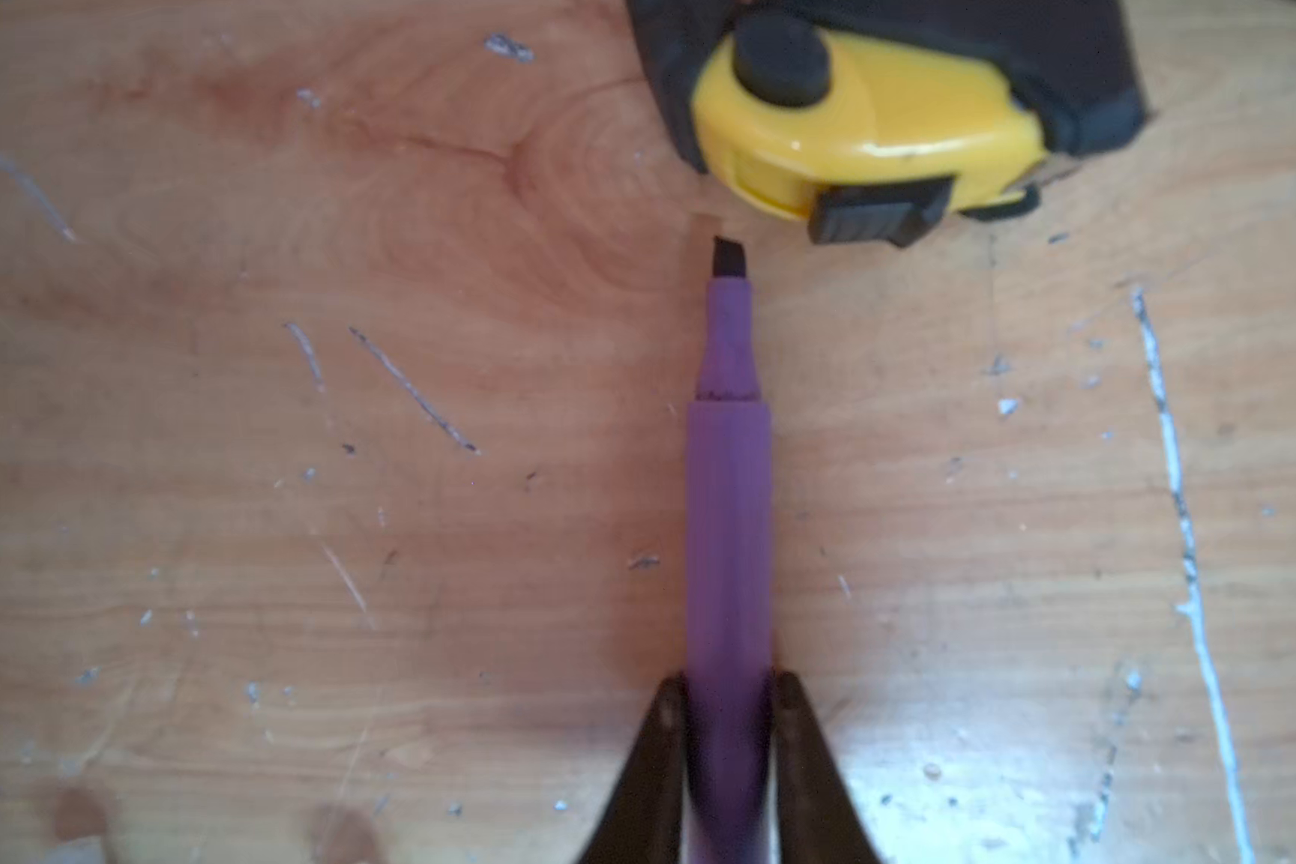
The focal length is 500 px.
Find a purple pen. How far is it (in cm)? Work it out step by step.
Pixel: (728, 417)
Edges: (686, 559), (771, 559)
Apparent span = 771 - 686 = 85 px
Real span ≈ 1.5 cm
Distance from the camera = focal length × real span / apparent span = 500 × 1.5 / 85 = 8.8 cm
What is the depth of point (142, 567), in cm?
10.5
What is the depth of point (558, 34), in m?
0.096
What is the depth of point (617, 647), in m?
0.099
